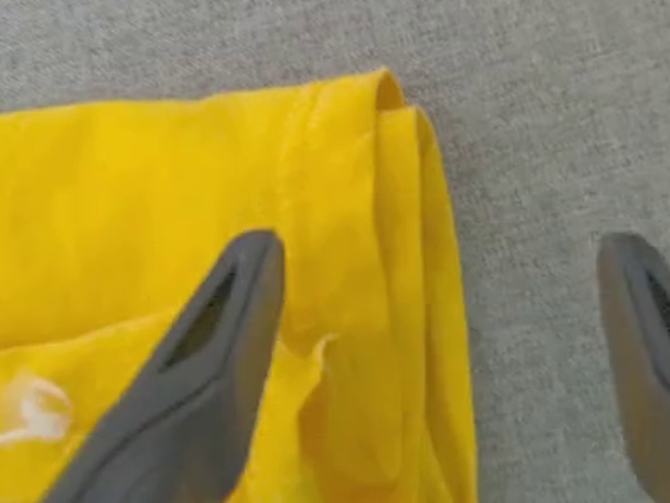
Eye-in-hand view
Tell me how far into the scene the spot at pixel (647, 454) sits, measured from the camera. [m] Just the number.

0.086

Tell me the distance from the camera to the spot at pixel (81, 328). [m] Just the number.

0.153

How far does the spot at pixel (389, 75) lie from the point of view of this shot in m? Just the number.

0.145

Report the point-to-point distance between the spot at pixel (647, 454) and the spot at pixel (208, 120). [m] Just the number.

0.094

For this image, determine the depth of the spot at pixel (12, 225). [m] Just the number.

0.157

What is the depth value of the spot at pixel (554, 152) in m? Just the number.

0.151

